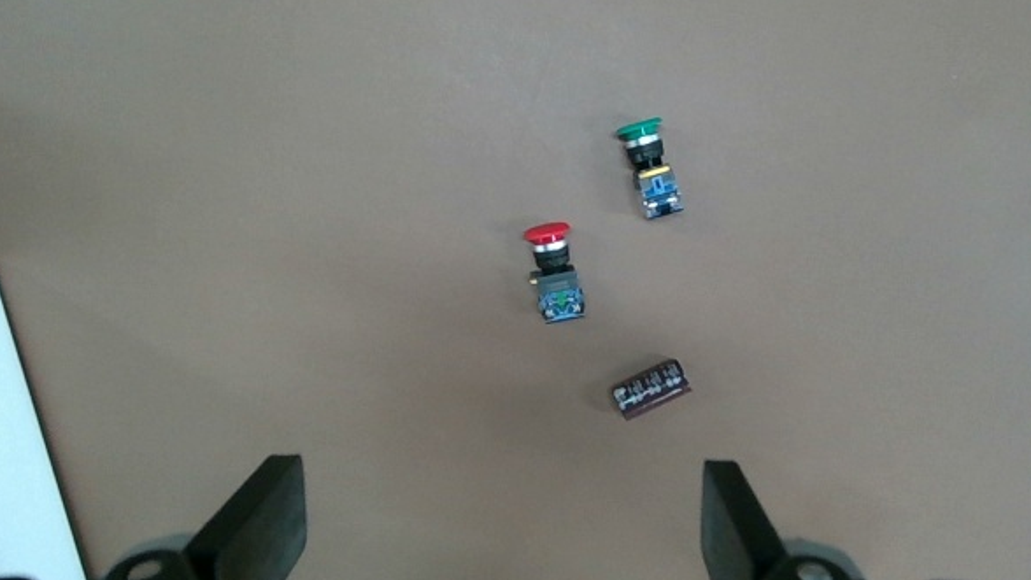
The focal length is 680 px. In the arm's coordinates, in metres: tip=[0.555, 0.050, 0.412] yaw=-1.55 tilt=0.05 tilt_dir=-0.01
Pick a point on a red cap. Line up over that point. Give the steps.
Red cap: pixel (553, 232)
Spot straight below the gripper: (536, 273)
Error right in the image ≈ 0.014 m
Error up in the image ≈ 0.034 m
Image right, in the arm's axes = (cos(yaw), sin(yaw)) = (cos(-1.55), sin(-1.55)) = (0.021, -1.000)
Image up, in the arm's axes = (-sin(yaw), cos(yaw)) = (1.000, 0.021)
Move = error right × image right + error up × image up = 0.014 × (0.021, -1.000) + 0.034 × (1.000, 0.021) = (0.034, -0.013) m
New position = tip + move = (0.555, 0.050) + (0.034, -0.013) = (0.589, 0.037) m
Length of the move = √(0.034² + (-0.013)²) = 0.036 m
Lined up before the move (within 0.02 m)? 0.036 ≥ 0.02, so no
